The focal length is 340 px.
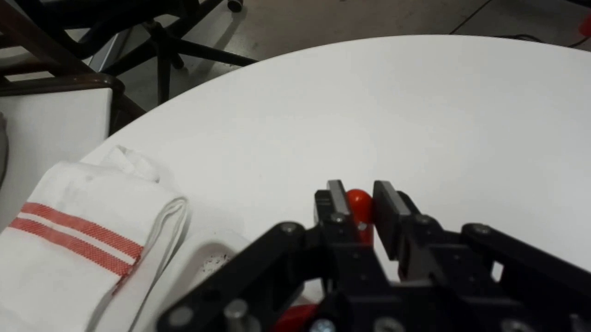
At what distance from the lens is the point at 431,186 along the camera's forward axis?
290 millimetres

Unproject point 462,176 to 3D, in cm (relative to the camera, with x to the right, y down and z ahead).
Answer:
(14.3, 0.9, 28.9)

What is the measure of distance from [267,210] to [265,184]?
25mm

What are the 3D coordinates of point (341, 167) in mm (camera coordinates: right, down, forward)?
(42, 2, 309)

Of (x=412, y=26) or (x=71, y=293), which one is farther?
(x=412, y=26)

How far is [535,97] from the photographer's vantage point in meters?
0.31

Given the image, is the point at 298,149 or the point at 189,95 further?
the point at 189,95

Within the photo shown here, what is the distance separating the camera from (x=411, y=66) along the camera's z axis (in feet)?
1.12

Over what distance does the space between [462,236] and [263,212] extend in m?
0.20

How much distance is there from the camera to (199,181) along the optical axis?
32.4 cm

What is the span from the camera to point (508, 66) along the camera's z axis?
324 mm

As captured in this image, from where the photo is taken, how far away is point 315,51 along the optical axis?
0.37 m

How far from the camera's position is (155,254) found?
0.26 m

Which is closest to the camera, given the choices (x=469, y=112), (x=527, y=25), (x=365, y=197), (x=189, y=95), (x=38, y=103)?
(x=365, y=197)

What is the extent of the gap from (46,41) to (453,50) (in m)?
0.62

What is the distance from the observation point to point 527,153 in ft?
0.95

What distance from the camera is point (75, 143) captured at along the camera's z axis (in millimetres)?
572

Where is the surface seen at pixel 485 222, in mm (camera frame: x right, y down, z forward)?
(153, 45, 272)

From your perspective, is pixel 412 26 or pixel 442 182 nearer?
pixel 442 182

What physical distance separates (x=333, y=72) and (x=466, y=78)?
128 mm

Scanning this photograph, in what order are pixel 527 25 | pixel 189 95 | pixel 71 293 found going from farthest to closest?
pixel 527 25
pixel 189 95
pixel 71 293

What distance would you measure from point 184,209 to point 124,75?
135.6 cm

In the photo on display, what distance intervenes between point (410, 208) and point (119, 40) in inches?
62.18
